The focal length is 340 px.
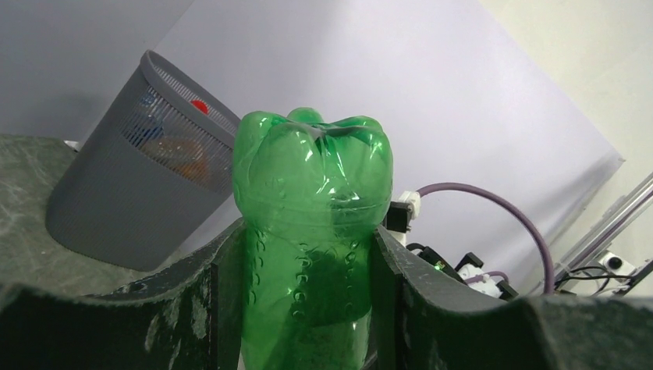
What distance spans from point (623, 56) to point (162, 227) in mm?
1026

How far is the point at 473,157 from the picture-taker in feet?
2.465

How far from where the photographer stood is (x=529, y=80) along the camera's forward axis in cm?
73.5

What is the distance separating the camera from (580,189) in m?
0.746

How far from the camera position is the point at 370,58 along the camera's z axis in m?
0.749

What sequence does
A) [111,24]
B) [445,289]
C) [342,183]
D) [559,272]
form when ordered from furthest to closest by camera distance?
1. [559,272]
2. [111,24]
3. [342,183]
4. [445,289]

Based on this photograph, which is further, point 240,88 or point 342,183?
point 240,88

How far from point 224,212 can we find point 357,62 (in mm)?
459

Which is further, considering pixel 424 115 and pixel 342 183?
pixel 424 115

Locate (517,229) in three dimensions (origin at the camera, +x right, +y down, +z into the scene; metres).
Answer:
(0.430, 0.101, 0.752)

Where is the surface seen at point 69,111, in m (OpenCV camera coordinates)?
(-0.543, -0.156, 0.705)

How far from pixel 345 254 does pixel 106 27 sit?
74.6cm

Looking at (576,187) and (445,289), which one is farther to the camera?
(576,187)

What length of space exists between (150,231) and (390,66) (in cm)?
58.2

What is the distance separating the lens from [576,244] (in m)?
0.746

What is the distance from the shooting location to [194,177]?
0.534 meters

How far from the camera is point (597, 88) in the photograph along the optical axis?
2.488 ft

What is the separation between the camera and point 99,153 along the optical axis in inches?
19.41

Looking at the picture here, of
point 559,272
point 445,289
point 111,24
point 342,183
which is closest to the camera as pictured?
point 445,289

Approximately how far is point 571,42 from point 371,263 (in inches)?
35.29

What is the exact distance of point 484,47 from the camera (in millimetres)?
734

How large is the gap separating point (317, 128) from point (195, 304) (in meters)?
0.071

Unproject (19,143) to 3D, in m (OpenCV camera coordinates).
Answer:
(-0.574, -0.078, 0.625)
